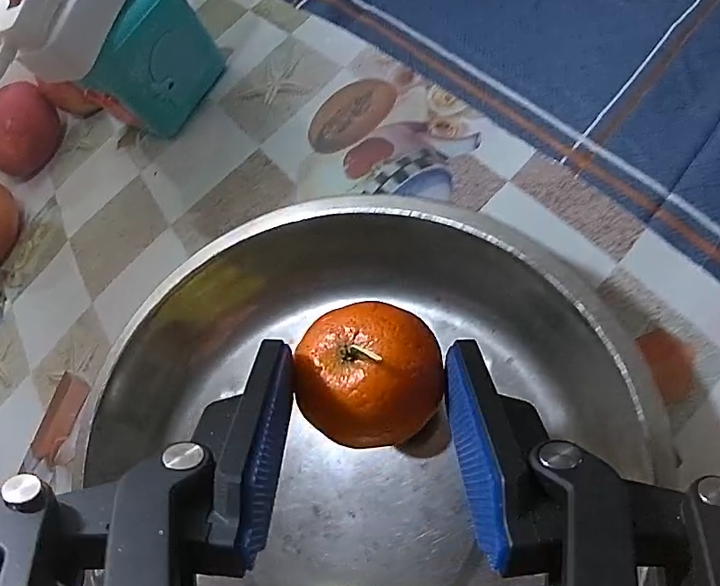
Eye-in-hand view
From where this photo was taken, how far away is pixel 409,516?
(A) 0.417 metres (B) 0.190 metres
(B)
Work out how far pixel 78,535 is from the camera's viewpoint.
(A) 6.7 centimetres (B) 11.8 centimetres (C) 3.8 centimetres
(A)
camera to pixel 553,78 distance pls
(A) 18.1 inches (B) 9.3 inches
(B)
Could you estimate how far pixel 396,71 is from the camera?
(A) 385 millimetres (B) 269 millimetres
(B)
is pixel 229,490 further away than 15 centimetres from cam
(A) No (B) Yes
(A)
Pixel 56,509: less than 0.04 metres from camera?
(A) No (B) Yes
(A)
